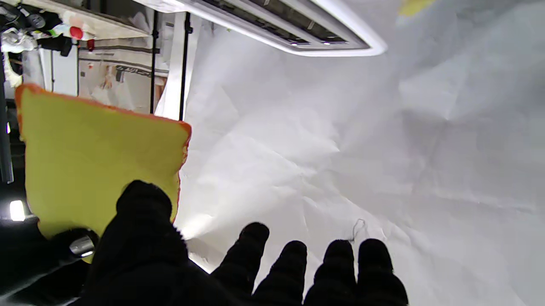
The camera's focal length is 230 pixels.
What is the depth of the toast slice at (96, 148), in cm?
17.2
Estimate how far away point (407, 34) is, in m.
0.67
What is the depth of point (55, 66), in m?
2.57
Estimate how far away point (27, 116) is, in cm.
15.0
